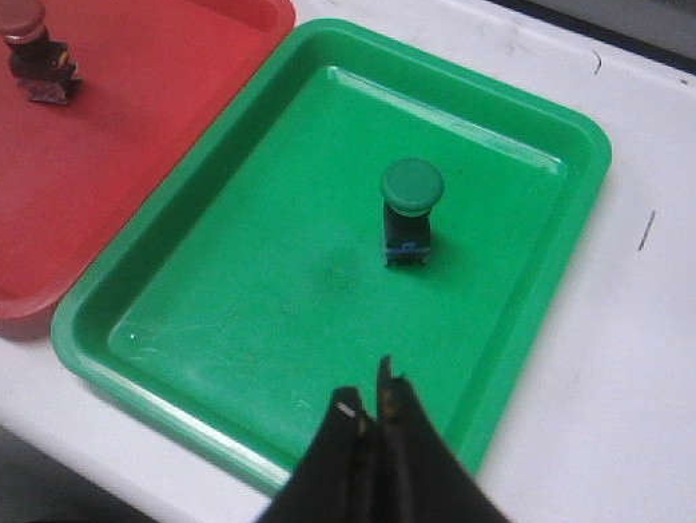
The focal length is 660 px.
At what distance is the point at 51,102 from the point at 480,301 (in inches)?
13.88

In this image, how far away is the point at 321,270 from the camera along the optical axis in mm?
443

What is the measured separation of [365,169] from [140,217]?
0.162 metres

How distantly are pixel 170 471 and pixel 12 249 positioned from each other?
18.8 centimetres

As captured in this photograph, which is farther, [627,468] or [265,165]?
[265,165]

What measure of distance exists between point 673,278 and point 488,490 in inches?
7.76

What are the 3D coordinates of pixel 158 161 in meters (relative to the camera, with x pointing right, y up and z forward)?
(-0.129, 0.068, 0.453)

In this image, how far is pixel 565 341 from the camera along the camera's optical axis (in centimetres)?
42.1

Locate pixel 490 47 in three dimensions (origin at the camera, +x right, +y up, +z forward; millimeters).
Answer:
(120, 179, 550)

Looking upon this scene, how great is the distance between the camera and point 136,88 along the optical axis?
51.9cm

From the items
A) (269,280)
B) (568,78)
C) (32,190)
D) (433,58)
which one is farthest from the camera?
(568,78)

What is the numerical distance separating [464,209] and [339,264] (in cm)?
10.0

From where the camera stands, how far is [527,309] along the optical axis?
0.400m

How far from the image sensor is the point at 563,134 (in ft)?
1.565

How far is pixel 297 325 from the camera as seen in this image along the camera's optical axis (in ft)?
1.386

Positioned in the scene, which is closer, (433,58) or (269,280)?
(269,280)

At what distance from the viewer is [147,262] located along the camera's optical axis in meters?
0.433

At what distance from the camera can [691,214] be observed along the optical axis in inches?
18.55

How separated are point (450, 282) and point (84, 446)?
24.4 centimetres

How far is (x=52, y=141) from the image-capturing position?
0.491 metres

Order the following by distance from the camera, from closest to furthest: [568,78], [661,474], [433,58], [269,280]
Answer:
[661,474] → [269,280] → [433,58] → [568,78]

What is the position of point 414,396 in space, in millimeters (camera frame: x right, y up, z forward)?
(11, -22, 108)

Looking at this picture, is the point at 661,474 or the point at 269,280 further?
the point at 269,280
